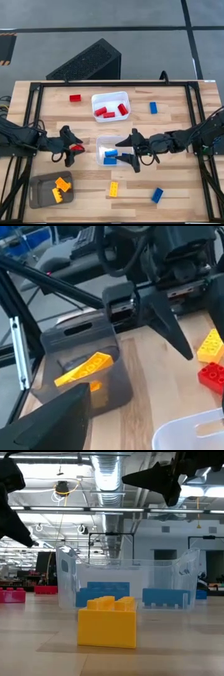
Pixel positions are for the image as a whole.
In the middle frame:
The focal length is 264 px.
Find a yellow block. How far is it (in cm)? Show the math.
Position in the image: (212, 346)
Opposite edges: (202, 341), (222, 355)
Size in the image = √((222 - 202)² + (355 - 341)²) = 24 px
Physical size ≈ 3.8 cm
Distance = focal length · physical size / size in the image = 264 · 3.8 / 24 = 41.8 cm
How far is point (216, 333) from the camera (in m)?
0.437
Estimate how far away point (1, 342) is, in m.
2.776
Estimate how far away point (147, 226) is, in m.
0.262
